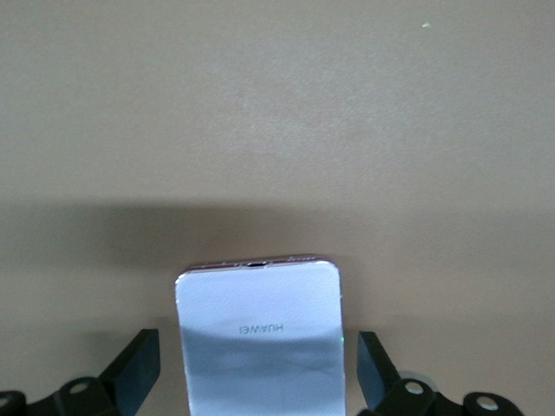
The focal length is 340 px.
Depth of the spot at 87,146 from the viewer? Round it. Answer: Roughly 15 centimetres from the viewpoint.
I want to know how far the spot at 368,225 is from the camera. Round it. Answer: Approximately 17 centimetres.
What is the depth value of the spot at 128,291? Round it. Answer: It's about 16 centimetres away.
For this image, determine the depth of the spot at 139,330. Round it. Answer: About 16 centimetres from the camera.
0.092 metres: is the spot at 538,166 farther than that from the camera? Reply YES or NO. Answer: YES
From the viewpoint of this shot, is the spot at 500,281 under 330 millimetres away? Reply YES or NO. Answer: YES
